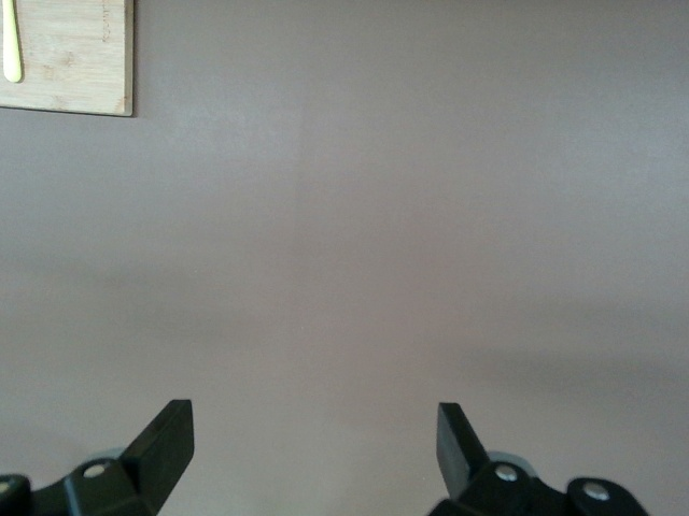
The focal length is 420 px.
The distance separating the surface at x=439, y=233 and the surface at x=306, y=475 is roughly 15.7 inches.
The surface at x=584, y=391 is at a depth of 20.8 inches.
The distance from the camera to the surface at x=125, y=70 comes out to 21.2 inches.
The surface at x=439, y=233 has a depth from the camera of 20.7 inches.
